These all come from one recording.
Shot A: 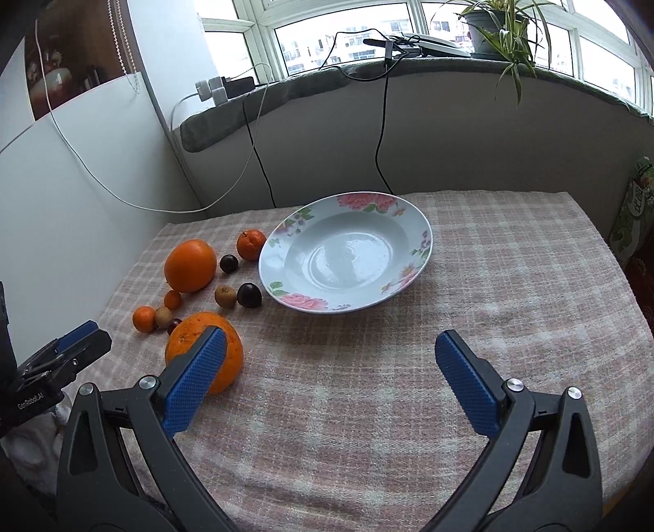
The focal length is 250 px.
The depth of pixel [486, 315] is 183 millimeters.
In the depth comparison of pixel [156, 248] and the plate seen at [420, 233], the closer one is the plate seen at [420, 233].
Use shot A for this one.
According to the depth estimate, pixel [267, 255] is 271 millimeters from the camera.
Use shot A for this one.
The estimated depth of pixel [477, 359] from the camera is 76 millimeters.
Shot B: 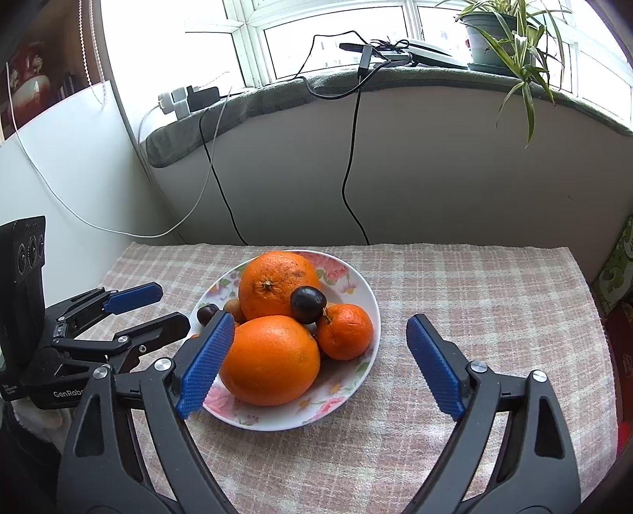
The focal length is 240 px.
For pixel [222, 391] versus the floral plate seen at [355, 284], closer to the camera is pixel [222, 391].
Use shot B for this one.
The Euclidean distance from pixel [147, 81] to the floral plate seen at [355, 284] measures 693 millimeters.
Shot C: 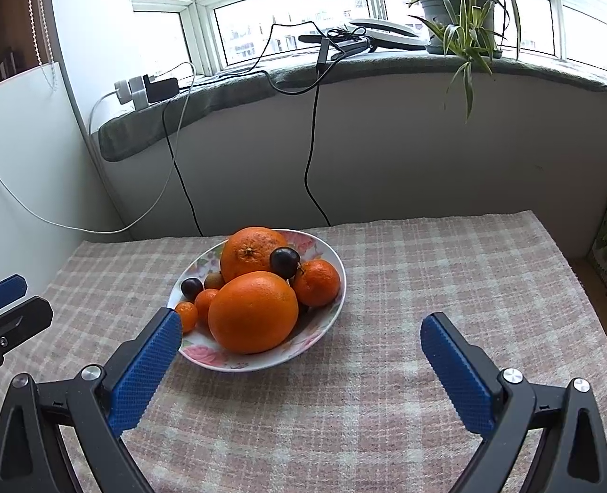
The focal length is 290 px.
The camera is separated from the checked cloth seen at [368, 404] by 195 millimeters.
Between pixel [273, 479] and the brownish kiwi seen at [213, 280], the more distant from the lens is the brownish kiwi seen at [213, 280].
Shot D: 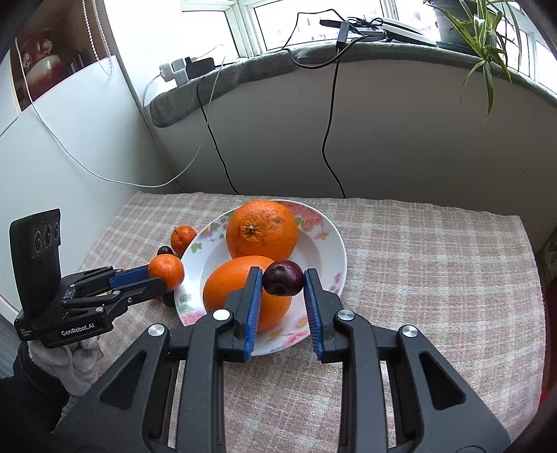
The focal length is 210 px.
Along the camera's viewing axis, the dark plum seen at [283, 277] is 111 millimeters out.
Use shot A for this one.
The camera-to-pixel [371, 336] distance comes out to 206 millimeters.
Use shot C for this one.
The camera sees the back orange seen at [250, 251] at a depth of 266 millimeters.
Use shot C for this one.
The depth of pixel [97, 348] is 274 millimeters.
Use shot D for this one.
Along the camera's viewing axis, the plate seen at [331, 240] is 203 millimeters out.
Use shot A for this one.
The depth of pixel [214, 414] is 173 millimeters.
